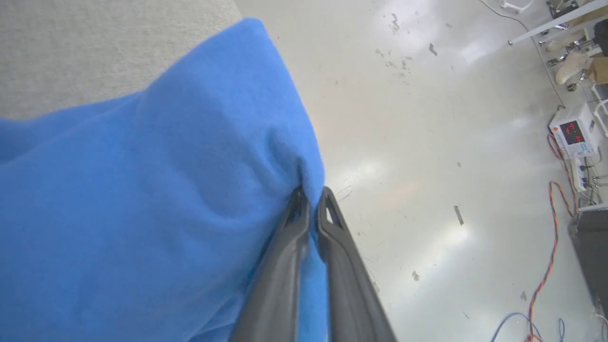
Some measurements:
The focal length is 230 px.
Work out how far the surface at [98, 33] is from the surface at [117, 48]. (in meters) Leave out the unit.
0.021
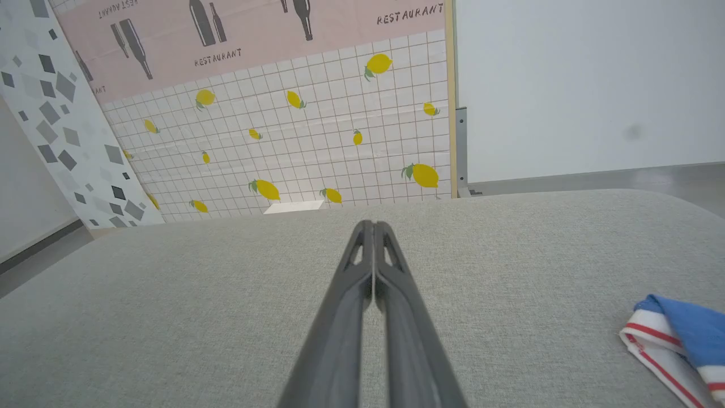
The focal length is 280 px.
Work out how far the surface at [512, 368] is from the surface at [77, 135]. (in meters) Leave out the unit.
1.641
